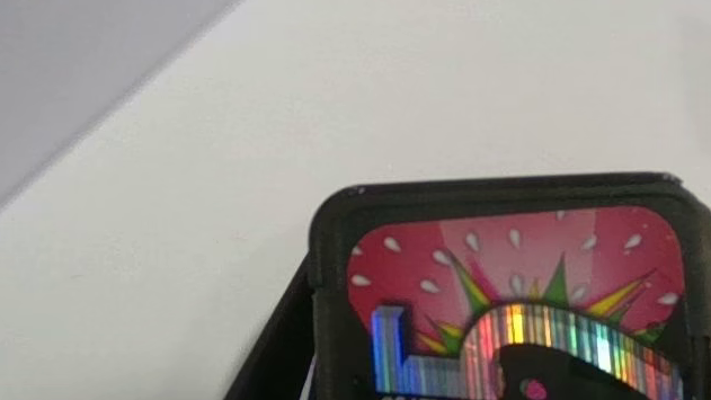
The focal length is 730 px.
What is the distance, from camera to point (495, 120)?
398mm

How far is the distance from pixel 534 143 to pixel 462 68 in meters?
0.061

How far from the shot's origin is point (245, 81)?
1.375ft

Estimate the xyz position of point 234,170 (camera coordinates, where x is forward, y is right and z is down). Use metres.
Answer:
(0.398, -0.063, -0.015)

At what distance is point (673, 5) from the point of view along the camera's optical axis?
419 mm

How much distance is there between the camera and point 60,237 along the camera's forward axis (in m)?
0.389

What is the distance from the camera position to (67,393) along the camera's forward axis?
355 millimetres

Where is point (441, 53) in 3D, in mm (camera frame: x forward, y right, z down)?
(417, 50, -83)

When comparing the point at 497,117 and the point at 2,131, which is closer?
the point at 2,131

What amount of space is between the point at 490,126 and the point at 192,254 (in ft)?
0.564

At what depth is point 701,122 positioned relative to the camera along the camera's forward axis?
388 millimetres

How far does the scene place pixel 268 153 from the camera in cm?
40.0

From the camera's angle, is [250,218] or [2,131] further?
[250,218]

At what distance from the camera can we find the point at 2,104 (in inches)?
13.08

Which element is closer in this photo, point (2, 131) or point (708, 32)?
point (2, 131)

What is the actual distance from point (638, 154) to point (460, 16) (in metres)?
0.130

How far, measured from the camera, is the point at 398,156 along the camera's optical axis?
1.294 feet

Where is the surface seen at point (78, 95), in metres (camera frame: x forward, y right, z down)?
(0.367, -0.132, -0.049)

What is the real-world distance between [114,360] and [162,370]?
0.025 m

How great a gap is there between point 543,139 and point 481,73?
5.2cm

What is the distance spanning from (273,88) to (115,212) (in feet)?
0.353
